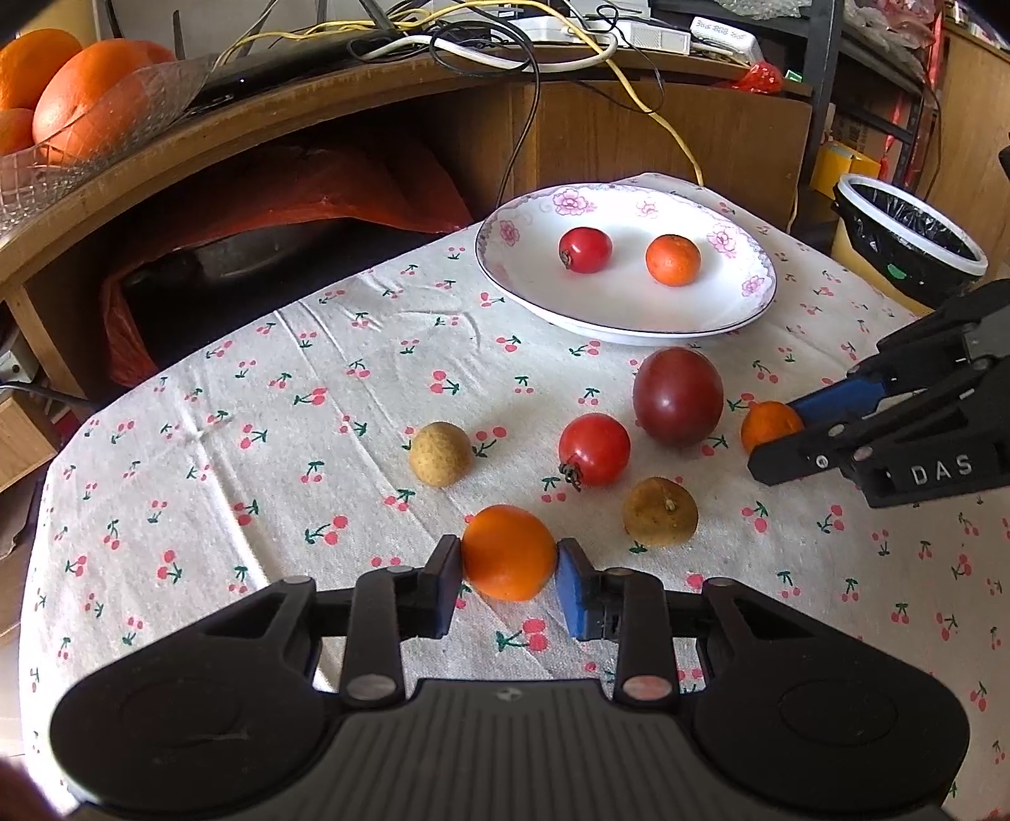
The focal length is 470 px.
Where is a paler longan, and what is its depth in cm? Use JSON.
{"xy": [440, 455], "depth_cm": 17.6}
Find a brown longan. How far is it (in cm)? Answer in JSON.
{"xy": [659, 511], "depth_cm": 15.4}
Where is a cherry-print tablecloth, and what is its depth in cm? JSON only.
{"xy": [252, 442], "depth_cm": 20.0}
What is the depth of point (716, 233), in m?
0.277
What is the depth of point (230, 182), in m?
0.300
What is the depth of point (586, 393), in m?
0.221
